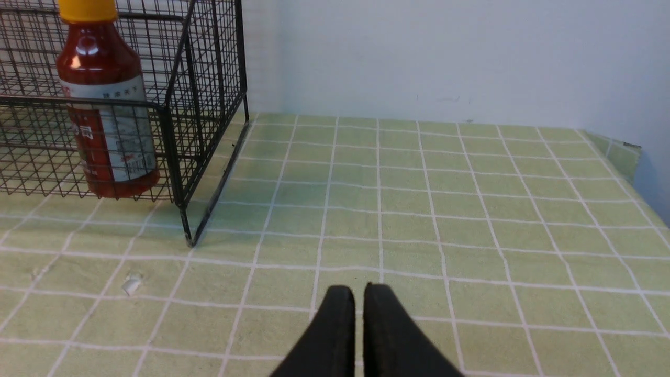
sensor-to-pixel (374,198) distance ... 45 cm.
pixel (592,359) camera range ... 31 cm.
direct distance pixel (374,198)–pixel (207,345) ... 21 cm.
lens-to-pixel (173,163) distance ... 34 cm.
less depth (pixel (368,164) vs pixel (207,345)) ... Pixel (207,345).
